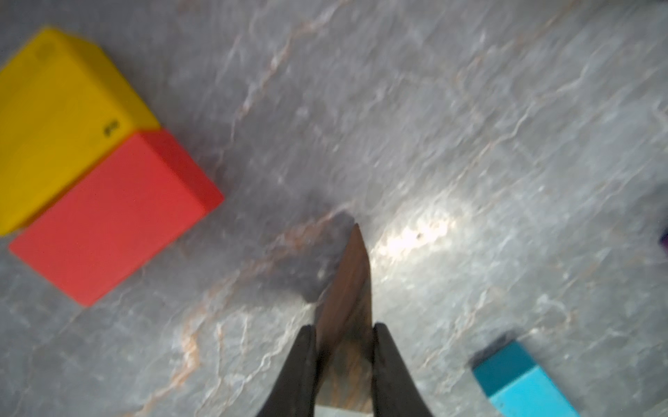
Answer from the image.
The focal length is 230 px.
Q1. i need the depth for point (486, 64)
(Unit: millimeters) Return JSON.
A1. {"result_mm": 81}

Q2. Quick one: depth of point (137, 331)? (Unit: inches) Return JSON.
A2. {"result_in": 4.2}

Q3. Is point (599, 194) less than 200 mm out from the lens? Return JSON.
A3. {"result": true}

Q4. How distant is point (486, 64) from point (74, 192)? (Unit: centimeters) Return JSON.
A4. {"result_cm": 14.0}

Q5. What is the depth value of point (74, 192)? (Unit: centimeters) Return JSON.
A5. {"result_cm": 7.2}

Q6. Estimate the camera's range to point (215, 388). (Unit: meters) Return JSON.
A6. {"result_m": 0.121}

